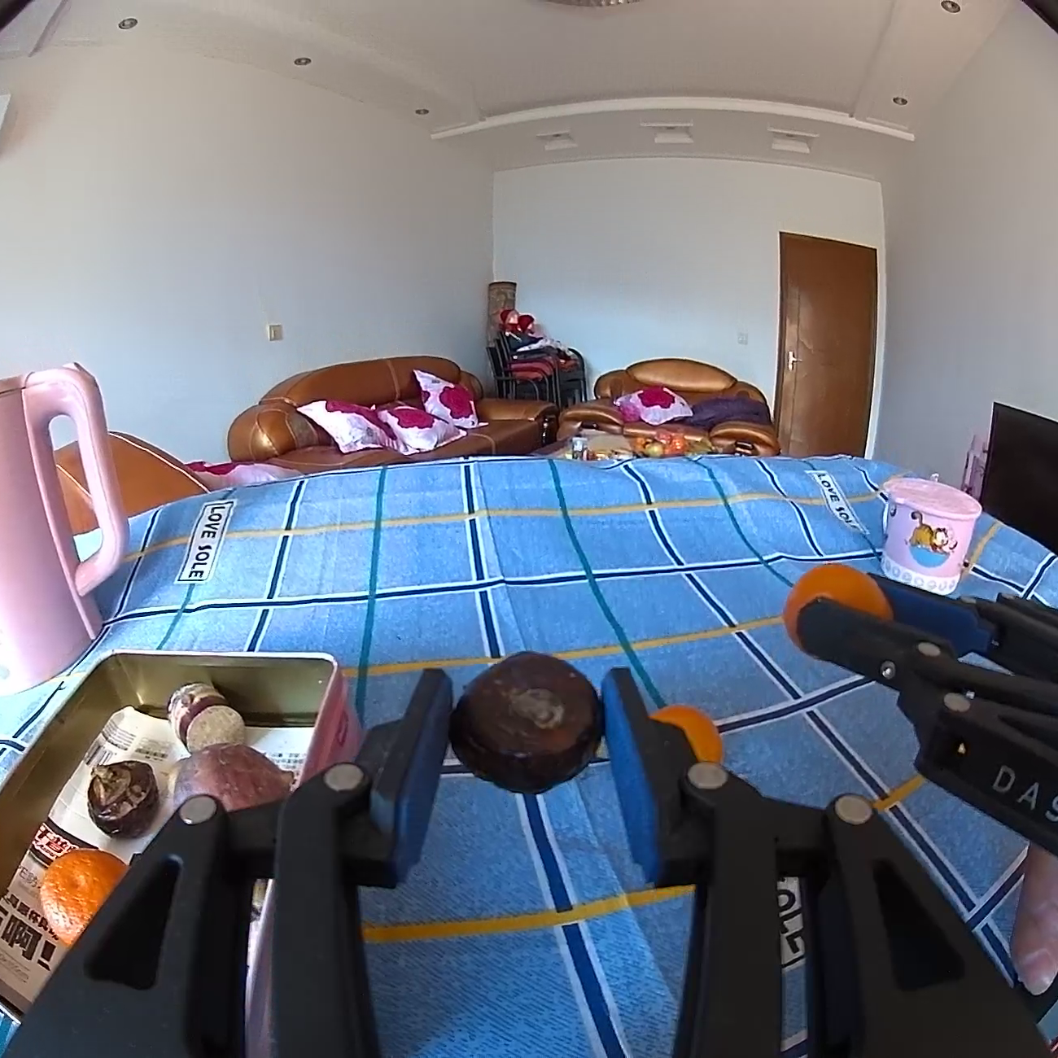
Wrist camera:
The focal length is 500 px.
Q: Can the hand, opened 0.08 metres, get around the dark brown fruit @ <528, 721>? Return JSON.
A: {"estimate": true}
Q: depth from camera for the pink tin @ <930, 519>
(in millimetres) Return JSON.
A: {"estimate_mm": 318}
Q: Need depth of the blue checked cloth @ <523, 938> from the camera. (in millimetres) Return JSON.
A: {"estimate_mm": 132}
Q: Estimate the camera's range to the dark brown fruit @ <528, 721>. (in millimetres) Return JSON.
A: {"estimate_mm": 111}
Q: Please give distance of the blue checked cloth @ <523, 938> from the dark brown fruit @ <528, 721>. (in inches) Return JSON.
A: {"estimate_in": 3.7}
